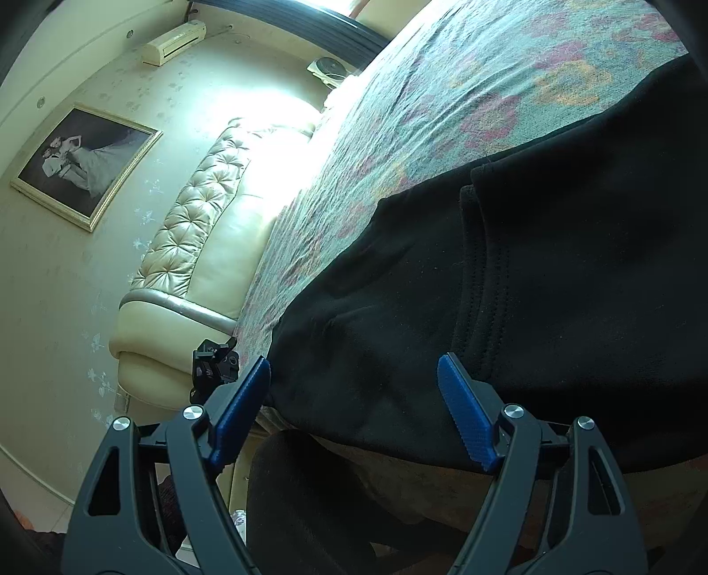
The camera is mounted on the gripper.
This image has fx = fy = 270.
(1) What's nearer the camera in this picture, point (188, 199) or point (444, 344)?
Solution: point (444, 344)
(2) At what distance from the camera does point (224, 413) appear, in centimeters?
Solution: 8 cm
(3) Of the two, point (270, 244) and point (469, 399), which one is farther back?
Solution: point (270, 244)
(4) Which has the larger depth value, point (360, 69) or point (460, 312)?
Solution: point (360, 69)
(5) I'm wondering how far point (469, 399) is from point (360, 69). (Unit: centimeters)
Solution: 323 cm
